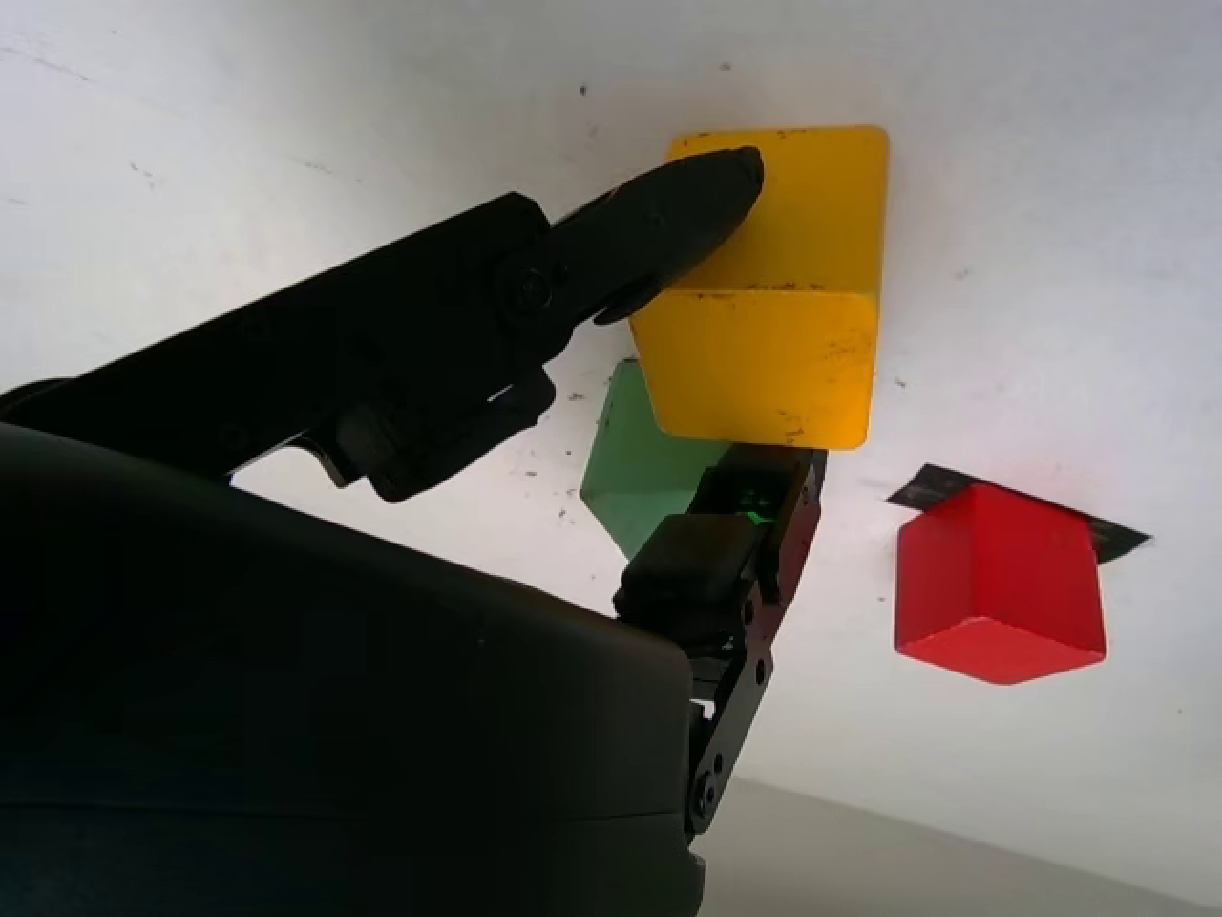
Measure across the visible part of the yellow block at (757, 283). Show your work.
Physical size ≈ 6.6 cm
Opposite edges: (746, 442), (768, 131)
Size in the image = √((768 - 746)² + (442 - 131)²) = 312 px
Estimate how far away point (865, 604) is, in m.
0.354
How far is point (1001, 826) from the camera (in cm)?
72.9
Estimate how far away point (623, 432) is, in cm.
21.8
